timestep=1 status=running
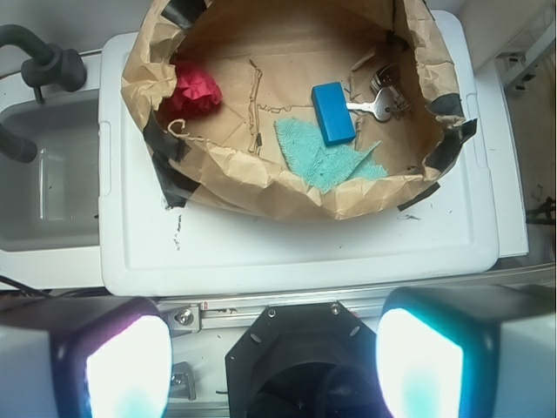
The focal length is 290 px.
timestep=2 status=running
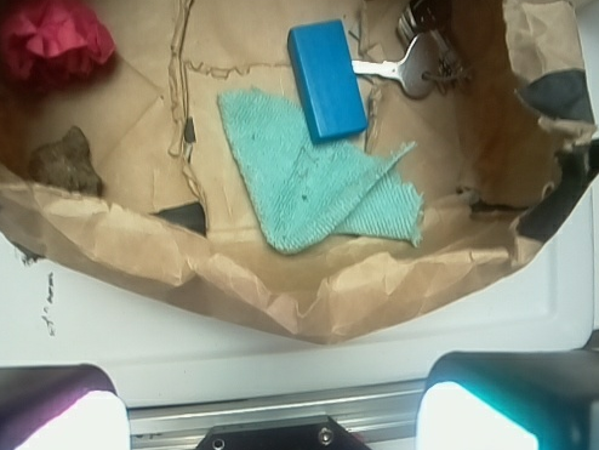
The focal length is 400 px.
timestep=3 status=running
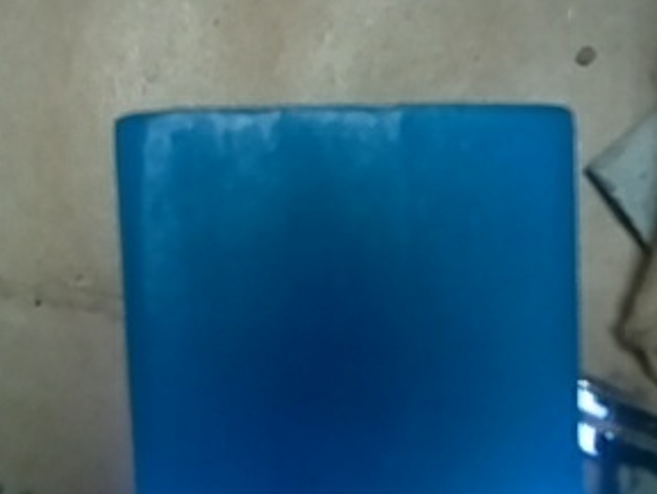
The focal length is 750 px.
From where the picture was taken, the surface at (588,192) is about 63 mm away.
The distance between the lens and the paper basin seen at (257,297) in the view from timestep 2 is 99 mm.
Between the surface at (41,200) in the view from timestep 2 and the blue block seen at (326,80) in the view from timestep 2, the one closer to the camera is the surface at (41,200) in the view from timestep 2.
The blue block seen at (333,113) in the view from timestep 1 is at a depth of 286 mm.
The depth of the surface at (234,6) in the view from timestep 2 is 230 mm.
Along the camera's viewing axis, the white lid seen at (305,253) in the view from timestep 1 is 288 mm out.
